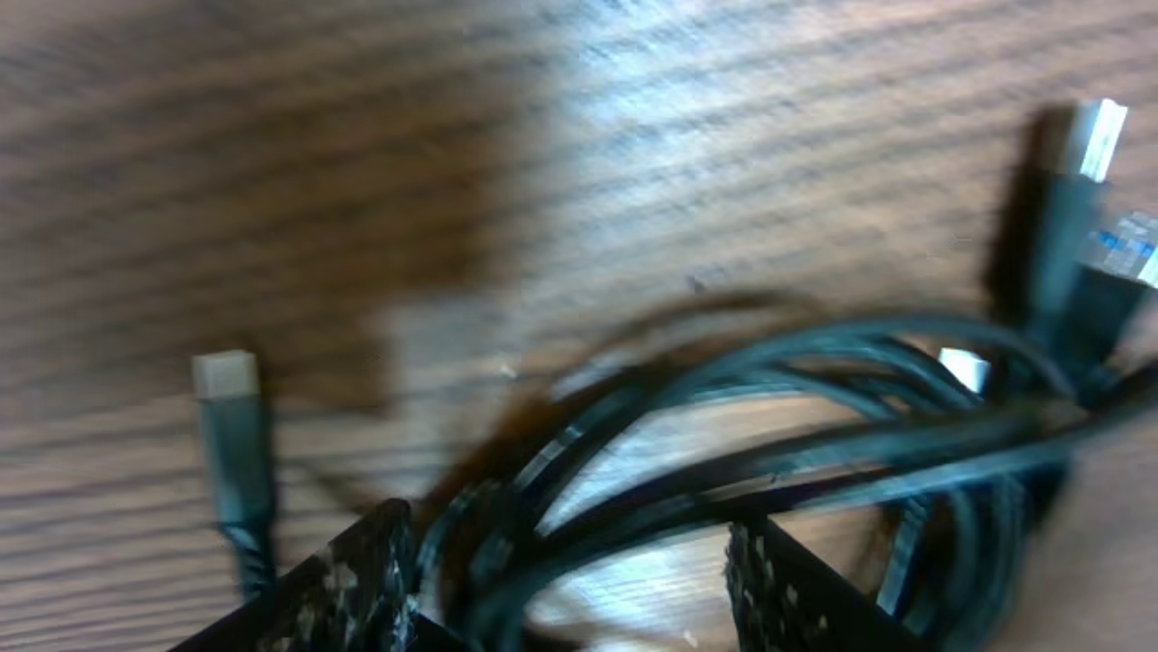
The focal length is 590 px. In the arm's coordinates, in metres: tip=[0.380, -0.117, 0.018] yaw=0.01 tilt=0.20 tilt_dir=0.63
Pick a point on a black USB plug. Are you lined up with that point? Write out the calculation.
Black USB plug: pixel (236, 419)
Going straight down, the gripper lands at: (556, 458)
Gap right in the picture ~ -0.057 m
Gap up in the picture ~ 0.013 m
Picture right, in the arm's axes = (cos(yaw), sin(yaw)) = (cos(0.01), sin(0.01)) = (1.000, 0.010)
Picture up, in the arm's axes = (-sin(yaw), cos(yaw)) = (-0.010, 1.000)
Move = gap right * picture right + gap up * picture up = -0.057 * (1.000, 0.010) + 0.013 * (-0.010, 1.000) = (-0.057, 0.012) m
Goal = tip + move = (0.380, -0.117) + (-0.057, 0.012) = (0.323, -0.105) m
Distance to move = sqrt((-0.057)**2 + 0.012**2) = 0.058 m
Lined up (within 0.02 m)? 0.058 >= 0.02, so no
